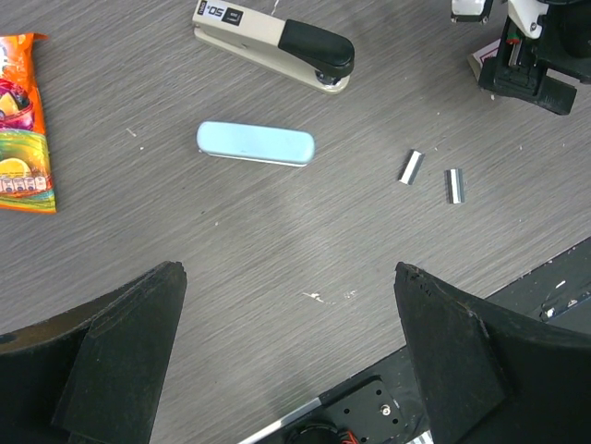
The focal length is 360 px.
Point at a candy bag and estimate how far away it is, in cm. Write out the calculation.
Position in the image: (25, 173)
Edge pixels: (27, 34), (27, 210)
Apparent size = 210 - 34 = 176 px
True size ≈ 15.3 cm
Distance from the camera = focal length · true size / apparent size = 360 · 15.3 / 176 = 31.3 cm
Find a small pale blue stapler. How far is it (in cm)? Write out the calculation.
Position in the image: (235, 141)
Edge pixels: (196, 135), (314, 150)
Apparent size = √((314 - 196)² + (150 - 135)²) = 119 px
True size ≈ 10.4 cm
Distance from the camera = focal length · true size / apparent size = 360 · 10.4 / 119 = 31.5 cm
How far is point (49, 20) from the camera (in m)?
0.331
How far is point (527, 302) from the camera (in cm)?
40.4
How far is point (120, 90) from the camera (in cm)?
34.3
